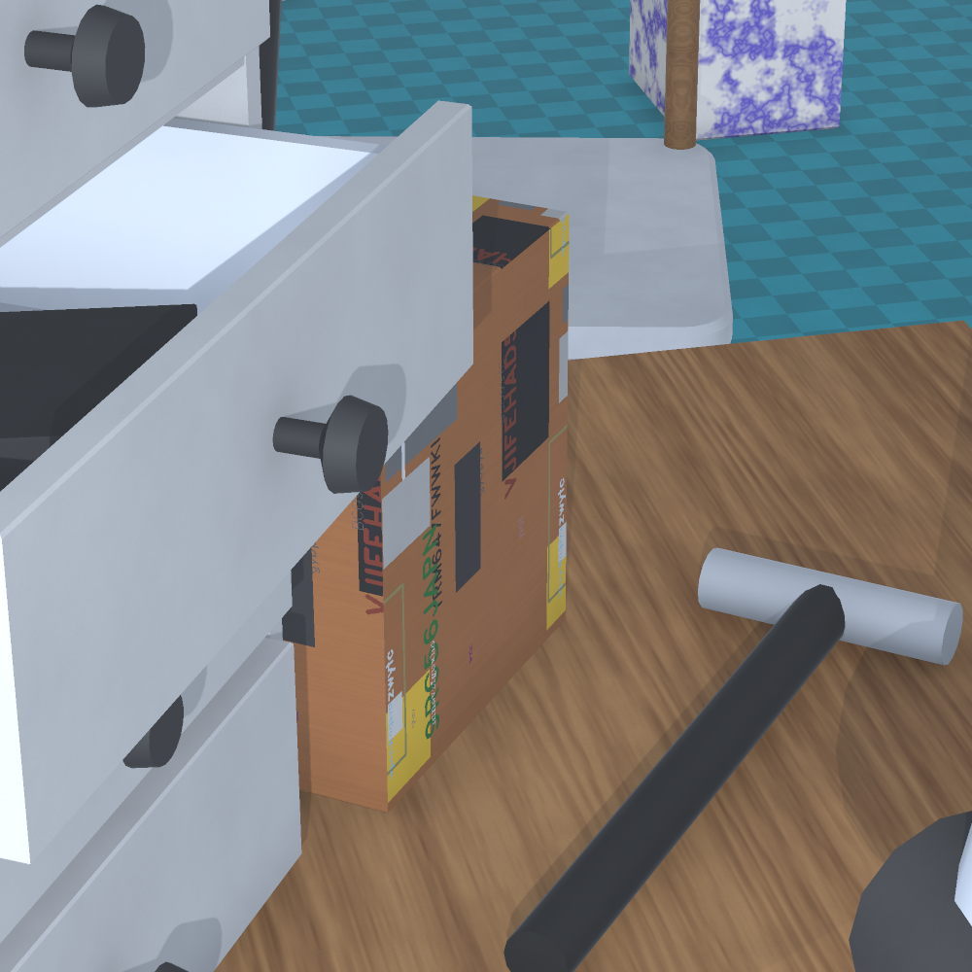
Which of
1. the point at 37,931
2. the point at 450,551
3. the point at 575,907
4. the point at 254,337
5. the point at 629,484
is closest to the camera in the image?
the point at 254,337

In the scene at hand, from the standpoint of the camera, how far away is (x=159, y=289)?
1.006m

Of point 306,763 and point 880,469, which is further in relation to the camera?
point 880,469

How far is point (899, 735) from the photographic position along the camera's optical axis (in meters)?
1.200

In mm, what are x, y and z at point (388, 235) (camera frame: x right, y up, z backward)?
(-29, 75, -893)

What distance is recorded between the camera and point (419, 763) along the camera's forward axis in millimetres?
1168

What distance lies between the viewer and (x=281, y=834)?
42.57 inches

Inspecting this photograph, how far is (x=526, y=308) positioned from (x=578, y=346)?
108.1 centimetres

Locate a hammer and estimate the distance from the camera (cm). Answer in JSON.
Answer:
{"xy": [725, 732], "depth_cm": 115.8}

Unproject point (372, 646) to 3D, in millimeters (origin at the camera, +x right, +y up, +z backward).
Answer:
(-43, -60, -1118)

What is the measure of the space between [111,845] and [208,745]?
0.067 m

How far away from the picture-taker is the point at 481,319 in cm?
113.9

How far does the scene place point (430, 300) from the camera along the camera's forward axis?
36.90 inches

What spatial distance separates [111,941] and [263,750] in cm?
12.0

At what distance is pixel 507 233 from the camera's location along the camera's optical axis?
1.177 meters

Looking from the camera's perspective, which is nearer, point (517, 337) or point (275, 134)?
point (275, 134)

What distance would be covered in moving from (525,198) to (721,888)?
4.723ft

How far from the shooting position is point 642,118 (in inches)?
157.32
